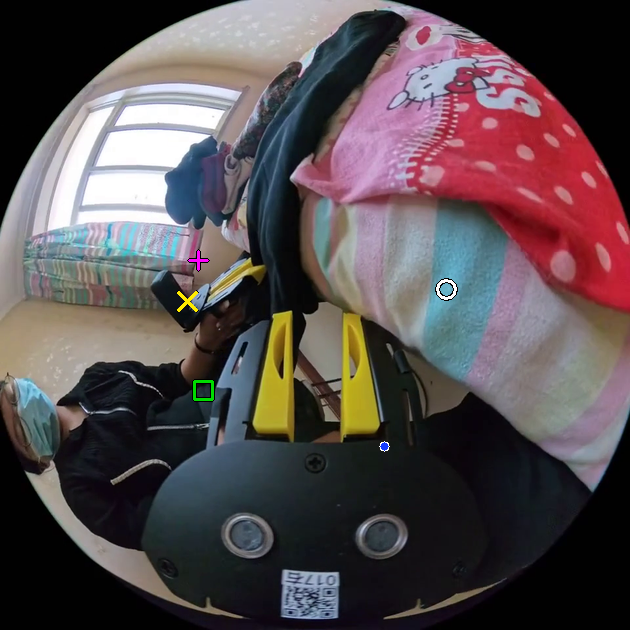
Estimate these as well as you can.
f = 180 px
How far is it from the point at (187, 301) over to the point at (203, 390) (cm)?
~19.8 cm
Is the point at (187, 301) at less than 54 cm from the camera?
yes
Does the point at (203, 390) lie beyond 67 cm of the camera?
no
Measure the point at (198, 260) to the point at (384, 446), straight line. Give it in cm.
~163.1 cm
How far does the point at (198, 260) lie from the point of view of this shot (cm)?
~125.8 cm
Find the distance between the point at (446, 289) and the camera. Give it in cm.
~6.9 cm
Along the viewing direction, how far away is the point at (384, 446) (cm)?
~4.6 cm
